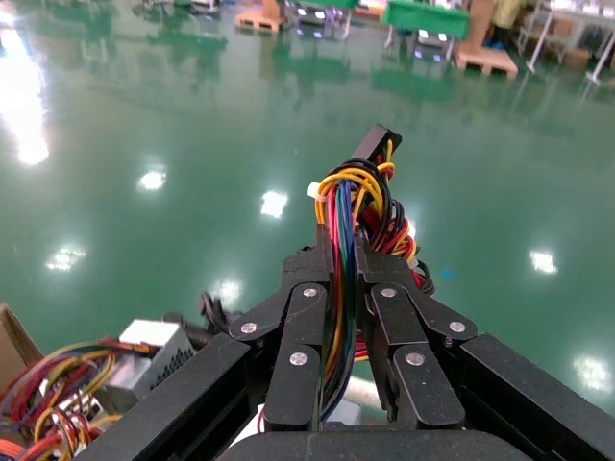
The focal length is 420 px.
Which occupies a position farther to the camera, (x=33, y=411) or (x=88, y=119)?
(x=88, y=119)

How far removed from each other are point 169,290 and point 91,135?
5.192ft

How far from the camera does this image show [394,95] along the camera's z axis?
4132 mm

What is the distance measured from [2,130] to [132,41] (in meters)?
2.346

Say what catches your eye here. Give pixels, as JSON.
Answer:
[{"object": "wires", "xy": [350, 197]}]

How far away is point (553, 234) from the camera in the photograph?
248.4cm

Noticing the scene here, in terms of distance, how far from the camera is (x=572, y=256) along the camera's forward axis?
2.327 meters

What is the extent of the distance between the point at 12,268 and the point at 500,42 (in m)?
6.024

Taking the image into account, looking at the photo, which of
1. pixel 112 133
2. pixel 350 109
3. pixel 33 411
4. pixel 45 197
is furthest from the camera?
pixel 350 109

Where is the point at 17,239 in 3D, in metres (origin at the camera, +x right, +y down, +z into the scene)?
(-1.357, 0.043, 1.966)

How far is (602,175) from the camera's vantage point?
3.243m

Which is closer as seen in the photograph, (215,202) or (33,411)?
(33,411)

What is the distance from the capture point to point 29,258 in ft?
6.169

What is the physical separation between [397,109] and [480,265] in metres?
2.121

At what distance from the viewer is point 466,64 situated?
513.4 cm

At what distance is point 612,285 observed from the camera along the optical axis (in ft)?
7.098

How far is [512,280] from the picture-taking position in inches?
82.33

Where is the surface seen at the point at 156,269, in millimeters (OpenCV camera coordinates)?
(-692, 178, 1923)
